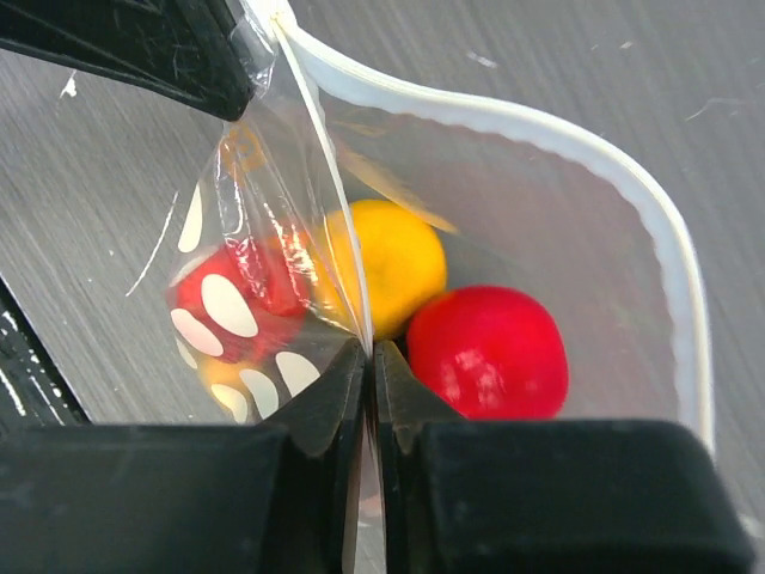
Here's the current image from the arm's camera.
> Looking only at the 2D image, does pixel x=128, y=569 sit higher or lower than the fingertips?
In the 2D image, pixel x=128, y=569 appears lower than the fingertips.
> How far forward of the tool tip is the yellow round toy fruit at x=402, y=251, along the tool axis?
Something like 3.4 in.
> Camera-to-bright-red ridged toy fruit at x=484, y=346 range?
About 8.1 in from the camera.
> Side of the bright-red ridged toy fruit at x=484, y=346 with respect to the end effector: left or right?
Easy: right.
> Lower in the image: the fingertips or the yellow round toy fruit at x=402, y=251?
The fingertips are lower in the image.
